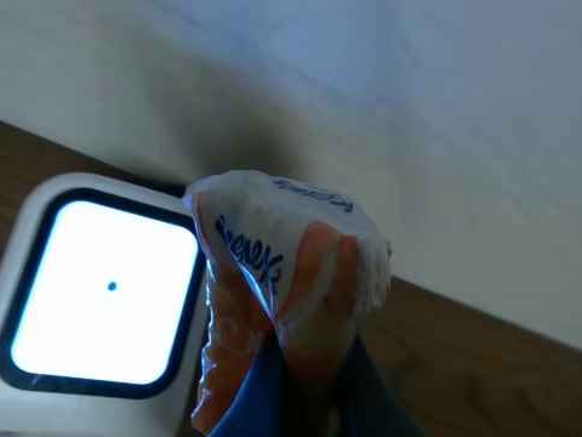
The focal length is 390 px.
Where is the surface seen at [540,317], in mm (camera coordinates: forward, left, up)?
(384, -251, -99)

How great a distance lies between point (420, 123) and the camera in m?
0.20

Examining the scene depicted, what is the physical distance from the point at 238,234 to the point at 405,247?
0.784 feet

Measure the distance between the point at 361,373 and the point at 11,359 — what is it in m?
0.15

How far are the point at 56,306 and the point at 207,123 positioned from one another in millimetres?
115

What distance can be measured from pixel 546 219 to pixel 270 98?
0.19 m

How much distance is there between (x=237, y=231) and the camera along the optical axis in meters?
0.09

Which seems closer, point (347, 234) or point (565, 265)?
point (347, 234)

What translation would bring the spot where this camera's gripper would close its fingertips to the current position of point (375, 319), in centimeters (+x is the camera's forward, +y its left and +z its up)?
(24.0, -6.9, -5.2)

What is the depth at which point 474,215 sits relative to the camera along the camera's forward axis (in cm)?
25.5

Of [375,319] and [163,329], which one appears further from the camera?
[375,319]

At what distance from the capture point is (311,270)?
7.1 centimetres

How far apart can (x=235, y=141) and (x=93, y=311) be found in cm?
11.4

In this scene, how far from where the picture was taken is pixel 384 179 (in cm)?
23.7

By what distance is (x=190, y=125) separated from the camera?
22.2 centimetres

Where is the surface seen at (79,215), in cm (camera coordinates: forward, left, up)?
(17.3, 9.1, 0.1)

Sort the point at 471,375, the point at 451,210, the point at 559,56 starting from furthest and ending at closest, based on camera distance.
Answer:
the point at 471,375
the point at 451,210
the point at 559,56

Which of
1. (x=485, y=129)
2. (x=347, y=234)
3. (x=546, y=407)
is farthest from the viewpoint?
(x=546, y=407)

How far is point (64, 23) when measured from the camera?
0.18m

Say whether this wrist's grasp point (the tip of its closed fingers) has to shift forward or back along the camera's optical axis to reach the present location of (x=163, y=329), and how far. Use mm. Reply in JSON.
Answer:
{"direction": "forward", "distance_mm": 87}

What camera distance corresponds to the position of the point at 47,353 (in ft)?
0.53

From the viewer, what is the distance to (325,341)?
0.07 metres

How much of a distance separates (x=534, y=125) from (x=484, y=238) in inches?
4.34

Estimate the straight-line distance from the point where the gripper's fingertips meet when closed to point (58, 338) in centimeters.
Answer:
12.1

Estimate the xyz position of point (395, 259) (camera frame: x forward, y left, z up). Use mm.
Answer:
(323, -87, -34)

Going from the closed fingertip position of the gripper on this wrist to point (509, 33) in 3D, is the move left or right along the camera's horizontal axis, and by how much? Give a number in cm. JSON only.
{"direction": "right", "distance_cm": 8.3}
